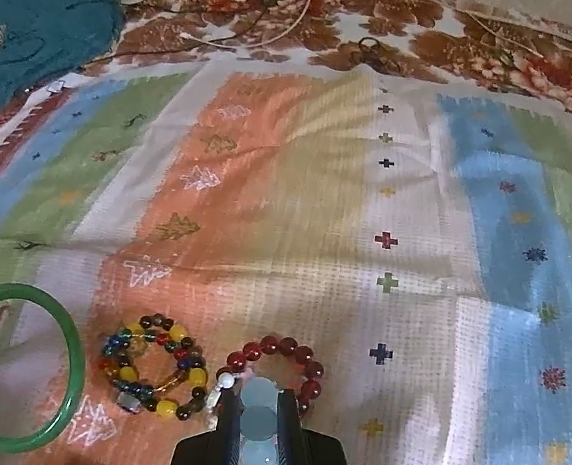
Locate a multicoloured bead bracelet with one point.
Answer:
(153, 366)

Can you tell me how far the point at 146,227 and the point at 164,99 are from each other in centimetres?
27.0

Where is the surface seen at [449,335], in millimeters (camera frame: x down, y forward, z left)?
(70, 270, -118)

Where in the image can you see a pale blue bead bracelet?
[263, 462]

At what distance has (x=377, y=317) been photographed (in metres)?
0.29

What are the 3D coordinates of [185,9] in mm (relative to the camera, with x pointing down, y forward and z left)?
(-530, 834, 219)

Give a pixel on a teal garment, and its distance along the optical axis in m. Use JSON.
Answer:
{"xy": [46, 20], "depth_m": 0.748}

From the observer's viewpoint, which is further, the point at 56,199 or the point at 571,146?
the point at 571,146

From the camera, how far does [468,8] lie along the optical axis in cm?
73.5

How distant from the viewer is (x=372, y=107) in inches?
20.03

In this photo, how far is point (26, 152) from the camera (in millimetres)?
512

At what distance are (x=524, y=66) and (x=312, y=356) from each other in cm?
71.0

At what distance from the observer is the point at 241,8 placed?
816 mm

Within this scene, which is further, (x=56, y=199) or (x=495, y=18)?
(x=495, y=18)

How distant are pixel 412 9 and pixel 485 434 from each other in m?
0.81

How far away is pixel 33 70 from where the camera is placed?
70.2cm

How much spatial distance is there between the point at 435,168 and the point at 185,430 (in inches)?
14.02

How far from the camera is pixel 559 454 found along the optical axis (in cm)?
20.7

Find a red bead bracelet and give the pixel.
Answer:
(288, 350)

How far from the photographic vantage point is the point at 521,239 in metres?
0.35

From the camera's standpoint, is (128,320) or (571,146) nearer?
(128,320)
